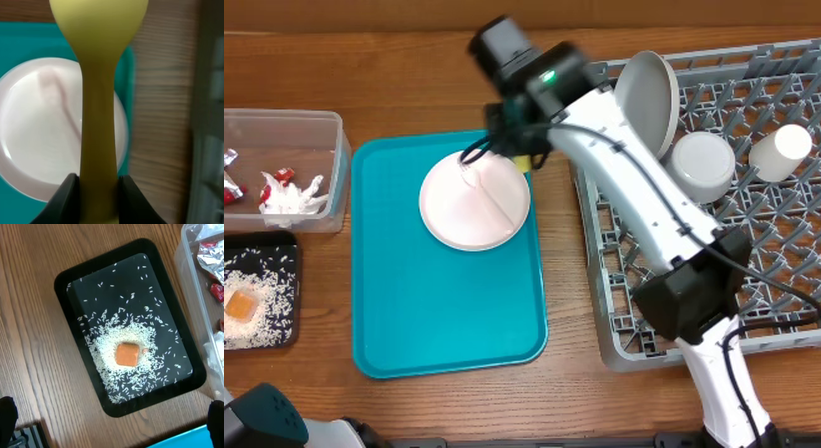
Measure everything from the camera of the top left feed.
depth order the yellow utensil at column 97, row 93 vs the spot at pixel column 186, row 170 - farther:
The spot at pixel column 186, row 170
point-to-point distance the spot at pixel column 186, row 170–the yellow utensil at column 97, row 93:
22.2 centimetres
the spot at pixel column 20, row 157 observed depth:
26.9 centimetres
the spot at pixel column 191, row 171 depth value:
27.0 centimetres
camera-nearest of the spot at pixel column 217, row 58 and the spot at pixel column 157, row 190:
The spot at pixel column 217, row 58
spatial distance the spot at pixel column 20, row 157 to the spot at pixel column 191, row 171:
23.1 centimetres
